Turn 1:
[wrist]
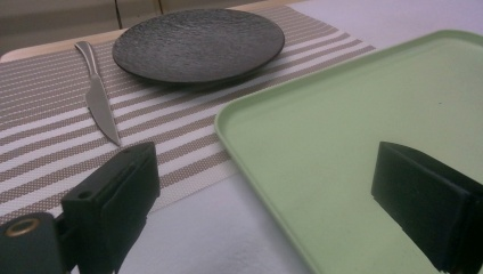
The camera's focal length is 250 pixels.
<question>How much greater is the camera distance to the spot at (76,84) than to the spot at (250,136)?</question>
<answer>66 mm.</answer>
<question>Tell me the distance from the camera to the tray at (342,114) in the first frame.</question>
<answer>232 mm.</answer>
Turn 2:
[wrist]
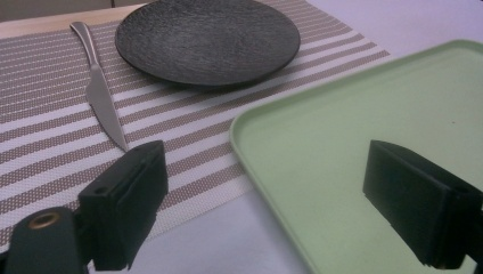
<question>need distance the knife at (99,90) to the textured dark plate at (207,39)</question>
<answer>138 mm.</answer>
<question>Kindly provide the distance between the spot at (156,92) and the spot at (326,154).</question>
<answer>170 mm.</answer>
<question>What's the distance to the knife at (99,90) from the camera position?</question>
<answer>237 mm.</answer>
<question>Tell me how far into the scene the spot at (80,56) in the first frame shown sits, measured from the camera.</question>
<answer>325 mm.</answer>
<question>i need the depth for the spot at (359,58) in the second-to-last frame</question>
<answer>286 mm.</answer>
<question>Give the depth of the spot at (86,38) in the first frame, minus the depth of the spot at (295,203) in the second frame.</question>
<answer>246 mm.</answer>
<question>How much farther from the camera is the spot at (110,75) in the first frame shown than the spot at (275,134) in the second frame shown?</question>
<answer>76 mm.</answer>
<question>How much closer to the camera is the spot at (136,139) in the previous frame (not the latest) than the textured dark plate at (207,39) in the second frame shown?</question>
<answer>87 mm.</answer>
